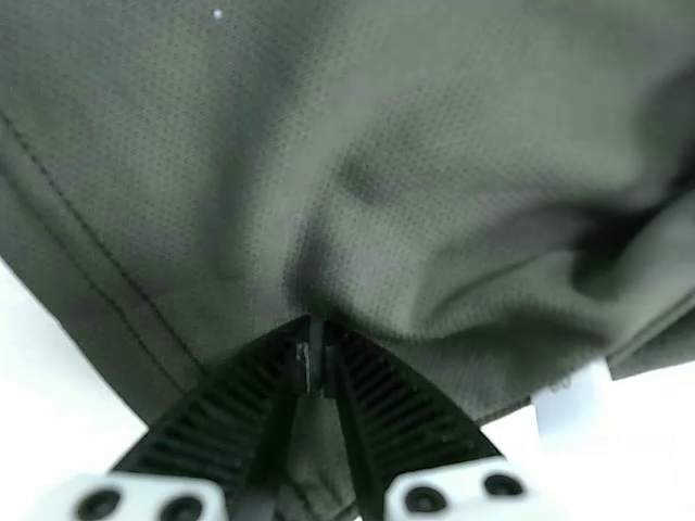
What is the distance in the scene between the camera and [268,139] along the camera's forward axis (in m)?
0.101

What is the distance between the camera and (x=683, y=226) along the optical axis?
4.72 inches

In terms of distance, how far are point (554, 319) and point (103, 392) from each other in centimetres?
12.0

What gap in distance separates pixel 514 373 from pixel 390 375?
48mm

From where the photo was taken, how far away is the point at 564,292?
0.411 feet

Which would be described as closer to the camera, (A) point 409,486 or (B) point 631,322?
(A) point 409,486

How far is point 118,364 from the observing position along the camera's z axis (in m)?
0.124

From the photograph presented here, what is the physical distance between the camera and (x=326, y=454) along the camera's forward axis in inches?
5.37

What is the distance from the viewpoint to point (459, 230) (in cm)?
11.8

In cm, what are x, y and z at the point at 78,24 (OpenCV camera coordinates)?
(-5.2, -4.5, 9.5)

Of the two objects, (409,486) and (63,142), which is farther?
(63,142)

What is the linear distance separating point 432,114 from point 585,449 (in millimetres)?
108

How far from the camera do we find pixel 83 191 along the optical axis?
0.350 ft

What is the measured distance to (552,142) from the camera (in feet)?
0.362

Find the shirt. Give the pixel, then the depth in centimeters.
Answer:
[358, 175], 10.9 centimeters

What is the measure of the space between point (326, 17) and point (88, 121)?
5.3cm

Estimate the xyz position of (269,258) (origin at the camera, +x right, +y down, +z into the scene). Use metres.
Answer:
(-0.018, 0.000, 0.113)
